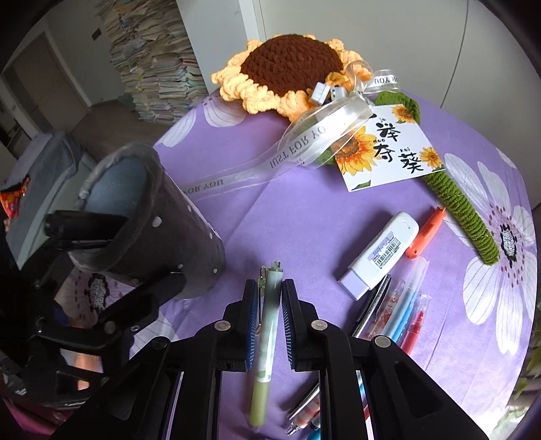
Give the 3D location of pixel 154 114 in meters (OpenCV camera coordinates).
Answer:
(-0.773, -0.793, 1.093)

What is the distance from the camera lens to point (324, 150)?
0.160 m

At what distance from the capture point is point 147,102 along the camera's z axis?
0.998 meters

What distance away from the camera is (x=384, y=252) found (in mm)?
131

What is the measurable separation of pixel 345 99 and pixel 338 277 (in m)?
0.144

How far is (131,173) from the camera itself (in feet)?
0.308

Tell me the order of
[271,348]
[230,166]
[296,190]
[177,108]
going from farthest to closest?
1. [177,108]
2. [230,166]
3. [296,190]
4. [271,348]

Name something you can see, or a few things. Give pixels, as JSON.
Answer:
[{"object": "green pen", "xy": [266, 325]}]

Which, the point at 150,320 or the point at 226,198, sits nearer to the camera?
the point at 150,320

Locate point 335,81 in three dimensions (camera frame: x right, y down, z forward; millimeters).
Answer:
(71, -160, 172)

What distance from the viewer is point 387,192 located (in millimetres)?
167

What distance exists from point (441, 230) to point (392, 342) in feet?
0.478

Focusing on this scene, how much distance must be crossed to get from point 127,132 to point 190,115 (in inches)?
58.30

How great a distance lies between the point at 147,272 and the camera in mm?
88

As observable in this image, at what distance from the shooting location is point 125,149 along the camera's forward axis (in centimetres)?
8.6

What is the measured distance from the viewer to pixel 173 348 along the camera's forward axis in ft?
0.210

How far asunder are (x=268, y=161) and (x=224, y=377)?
184 millimetres

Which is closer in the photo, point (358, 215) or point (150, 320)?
point (150, 320)
